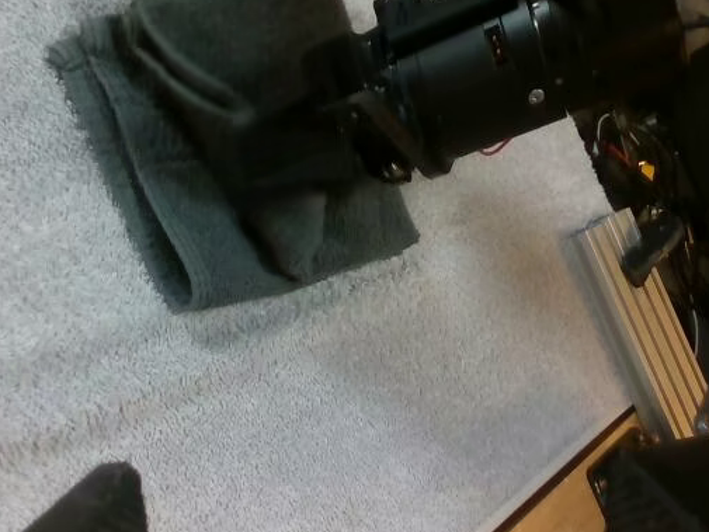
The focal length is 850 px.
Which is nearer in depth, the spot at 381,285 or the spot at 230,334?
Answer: spot at 230,334
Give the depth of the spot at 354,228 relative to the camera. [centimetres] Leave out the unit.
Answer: 41.9
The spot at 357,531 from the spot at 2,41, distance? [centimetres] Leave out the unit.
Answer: 26.0
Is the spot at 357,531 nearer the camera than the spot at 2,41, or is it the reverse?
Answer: spot at 2,41
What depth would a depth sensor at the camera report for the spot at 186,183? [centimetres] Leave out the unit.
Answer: 37.8
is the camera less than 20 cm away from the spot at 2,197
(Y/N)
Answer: N
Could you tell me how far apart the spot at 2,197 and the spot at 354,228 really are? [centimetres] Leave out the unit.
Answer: 16.4
